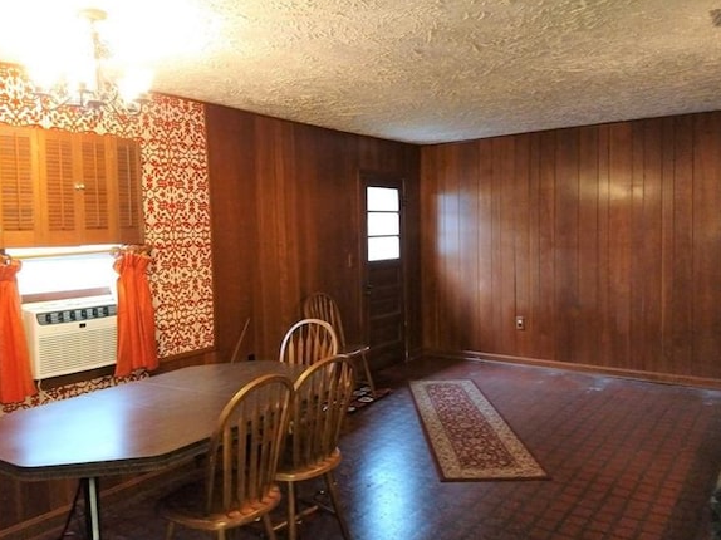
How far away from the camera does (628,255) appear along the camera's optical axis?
536 centimetres

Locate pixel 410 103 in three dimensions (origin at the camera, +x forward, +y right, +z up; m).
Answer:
(4.27, 0.37, 1.24)

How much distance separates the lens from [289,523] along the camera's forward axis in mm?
2526

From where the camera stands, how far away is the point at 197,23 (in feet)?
8.20

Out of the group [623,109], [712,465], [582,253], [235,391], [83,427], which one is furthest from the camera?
[582,253]

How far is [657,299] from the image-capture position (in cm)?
525

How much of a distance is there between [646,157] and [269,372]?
4010mm

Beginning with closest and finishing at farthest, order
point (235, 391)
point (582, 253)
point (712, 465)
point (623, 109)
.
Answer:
point (235, 391), point (712, 465), point (623, 109), point (582, 253)

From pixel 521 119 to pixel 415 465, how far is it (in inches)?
122

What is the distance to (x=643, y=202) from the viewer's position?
525 centimetres

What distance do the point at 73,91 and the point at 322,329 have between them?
9.43 feet

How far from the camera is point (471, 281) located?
6304 millimetres

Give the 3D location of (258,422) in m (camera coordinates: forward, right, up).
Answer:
(2.23, -0.39, -0.59)

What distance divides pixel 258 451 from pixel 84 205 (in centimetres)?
188

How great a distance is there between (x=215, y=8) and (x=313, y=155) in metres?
2.71

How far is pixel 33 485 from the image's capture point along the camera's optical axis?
304 centimetres

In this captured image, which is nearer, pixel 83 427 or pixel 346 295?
pixel 83 427

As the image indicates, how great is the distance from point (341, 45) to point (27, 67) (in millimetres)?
1637

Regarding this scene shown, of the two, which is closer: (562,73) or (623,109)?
(562,73)

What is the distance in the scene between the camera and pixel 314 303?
4928 mm

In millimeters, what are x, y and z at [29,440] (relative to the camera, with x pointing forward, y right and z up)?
(2227, -1269, -652)

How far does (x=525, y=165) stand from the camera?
19.2ft

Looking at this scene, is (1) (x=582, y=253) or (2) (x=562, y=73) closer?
(2) (x=562, y=73)
